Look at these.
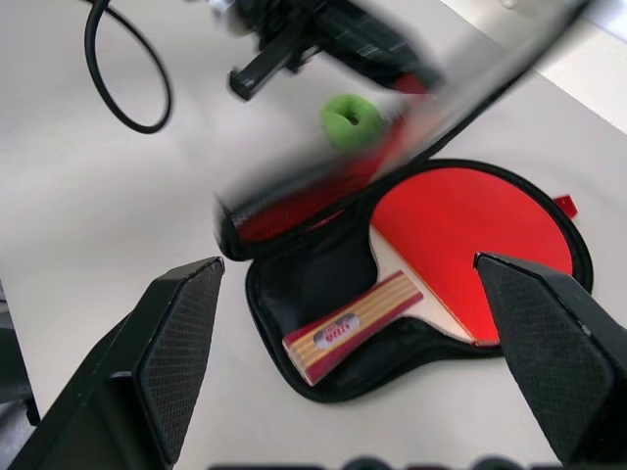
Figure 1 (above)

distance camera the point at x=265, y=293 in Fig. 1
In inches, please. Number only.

10.2

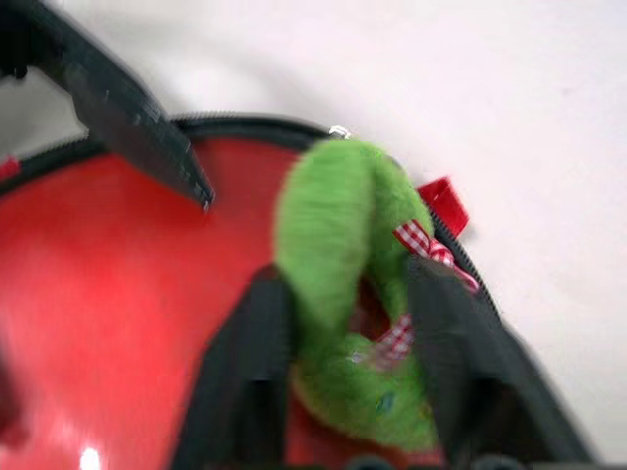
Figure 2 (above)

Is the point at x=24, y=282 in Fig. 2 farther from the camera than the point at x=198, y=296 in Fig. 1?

yes

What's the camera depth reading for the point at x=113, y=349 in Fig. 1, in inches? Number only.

2.5

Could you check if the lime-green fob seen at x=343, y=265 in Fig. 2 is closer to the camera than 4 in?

yes

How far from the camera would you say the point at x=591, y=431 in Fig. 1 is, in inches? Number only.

2.5

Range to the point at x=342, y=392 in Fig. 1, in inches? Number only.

9.1

